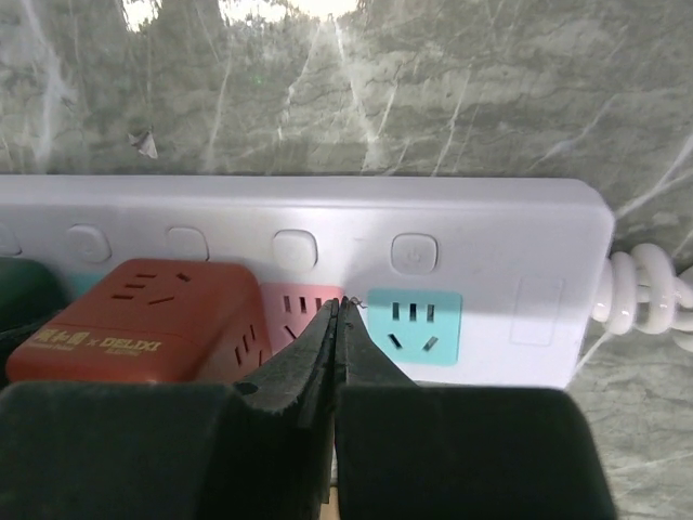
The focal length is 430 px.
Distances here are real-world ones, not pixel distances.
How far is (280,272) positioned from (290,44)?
0.08m

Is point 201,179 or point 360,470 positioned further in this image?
point 201,179

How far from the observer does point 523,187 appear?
141mm

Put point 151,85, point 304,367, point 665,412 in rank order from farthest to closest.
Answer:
point 665,412
point 151,85
point 304,367

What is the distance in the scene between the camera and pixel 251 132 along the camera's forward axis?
6.48 inches

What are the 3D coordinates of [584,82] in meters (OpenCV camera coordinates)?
(0.075, -0.057, 0.138)

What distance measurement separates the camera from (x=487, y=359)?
0.16 metres

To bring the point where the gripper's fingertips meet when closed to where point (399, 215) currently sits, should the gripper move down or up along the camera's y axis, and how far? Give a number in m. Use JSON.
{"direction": "up", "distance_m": 0.032}

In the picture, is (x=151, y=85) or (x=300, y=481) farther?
(x=151, y=85)

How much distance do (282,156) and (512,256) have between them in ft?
0.31

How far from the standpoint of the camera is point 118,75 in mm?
161

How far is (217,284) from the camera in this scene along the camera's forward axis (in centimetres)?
14.4

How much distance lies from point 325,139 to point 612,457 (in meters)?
0.22

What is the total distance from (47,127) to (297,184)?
115 millimetres

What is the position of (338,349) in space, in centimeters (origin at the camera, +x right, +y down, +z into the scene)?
(-0.4, 2.1, 10.0)

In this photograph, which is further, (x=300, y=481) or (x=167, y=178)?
(x=167, y=178)

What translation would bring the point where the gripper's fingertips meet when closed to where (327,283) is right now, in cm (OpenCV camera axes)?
(-0.4, -0.9, 0.4)

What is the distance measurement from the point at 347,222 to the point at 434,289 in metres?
0.04

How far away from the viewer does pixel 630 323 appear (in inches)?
6.09

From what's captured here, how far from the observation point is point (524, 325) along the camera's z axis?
14.7 cm

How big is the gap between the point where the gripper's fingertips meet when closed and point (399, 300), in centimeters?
2.1

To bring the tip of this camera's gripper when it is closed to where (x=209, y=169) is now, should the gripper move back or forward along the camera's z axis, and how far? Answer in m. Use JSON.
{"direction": "forward", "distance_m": 0.026}

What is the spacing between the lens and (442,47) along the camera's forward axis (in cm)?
14.0

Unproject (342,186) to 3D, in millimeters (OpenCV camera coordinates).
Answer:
(-4, -25, 151)

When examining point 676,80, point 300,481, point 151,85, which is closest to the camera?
point 300,481

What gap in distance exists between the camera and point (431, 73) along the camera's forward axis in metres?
0.14

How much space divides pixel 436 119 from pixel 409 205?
38 millimetres
